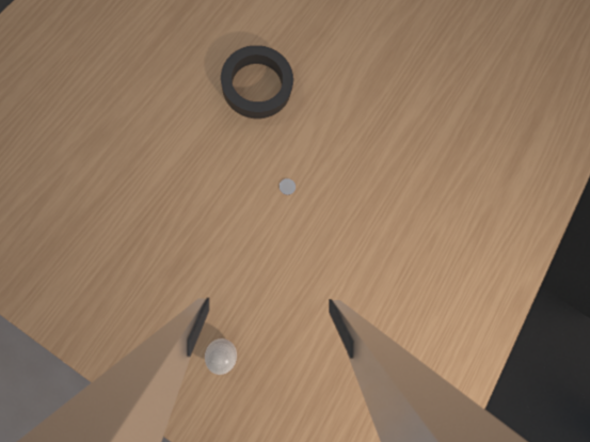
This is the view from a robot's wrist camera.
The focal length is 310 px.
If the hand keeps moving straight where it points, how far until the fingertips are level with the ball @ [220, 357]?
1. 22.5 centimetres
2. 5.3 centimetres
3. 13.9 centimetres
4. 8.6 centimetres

1

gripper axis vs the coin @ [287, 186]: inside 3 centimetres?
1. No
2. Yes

1

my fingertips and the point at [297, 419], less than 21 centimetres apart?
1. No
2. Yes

1

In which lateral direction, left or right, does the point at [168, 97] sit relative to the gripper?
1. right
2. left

2

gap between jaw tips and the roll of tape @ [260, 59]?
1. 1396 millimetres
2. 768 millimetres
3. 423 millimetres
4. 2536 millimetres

3

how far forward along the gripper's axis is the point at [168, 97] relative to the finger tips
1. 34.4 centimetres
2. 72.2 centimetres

1

